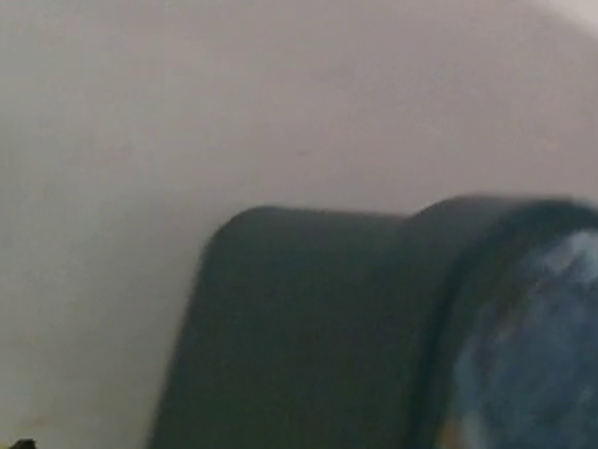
> Out of the surface at <563, 163> and the surface at <376, 283>, which one is the farther away?
The surface at <563, 163> is further.
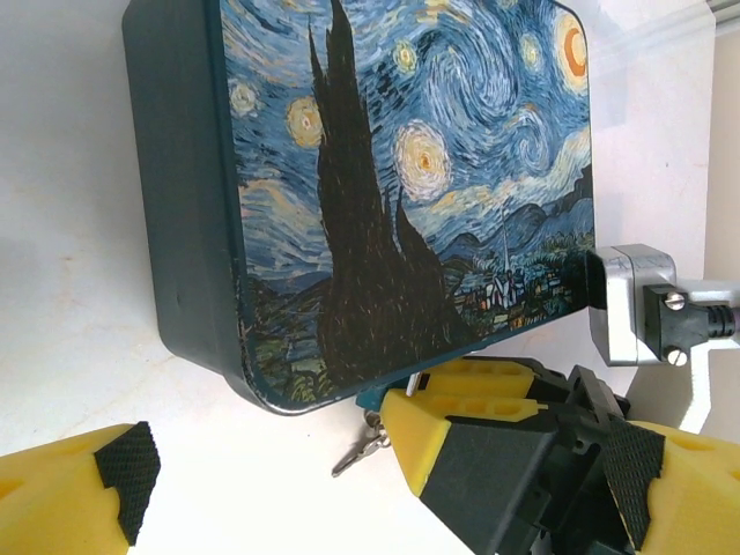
> Out of the surface at <454, 238> and the surface at <571, 348>, which one is the farther away?
The surface at <571, 348> is further.
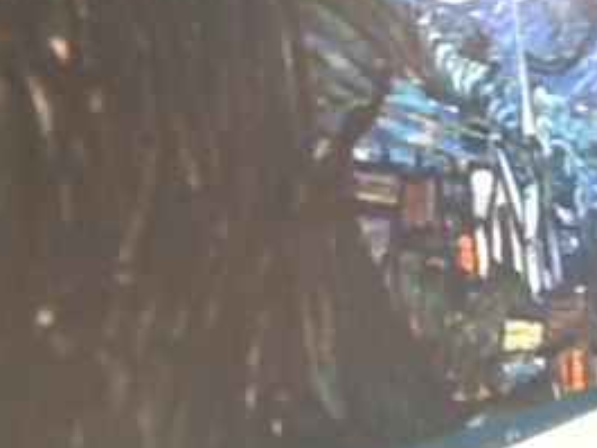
> Out of the surface at <23, 431> and the surface at <417, 278>, which one is the farther away?
The surface at <417, 278> is further.
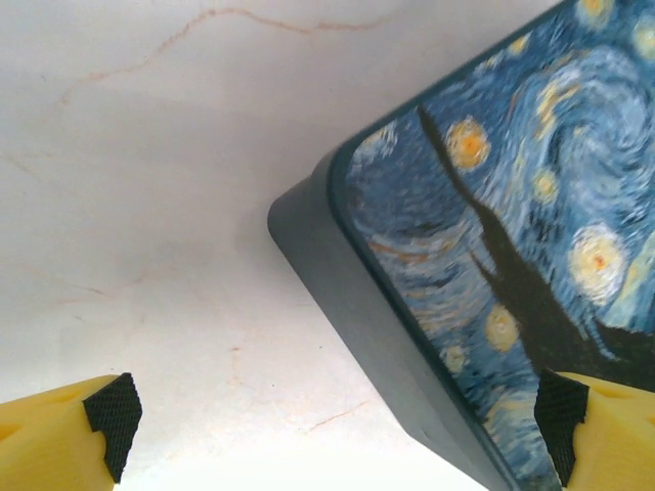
> Out of the surface at <324, 464> and the surface at <412, 19>, which one is the farther away?
The surface at <412, 19> is further.
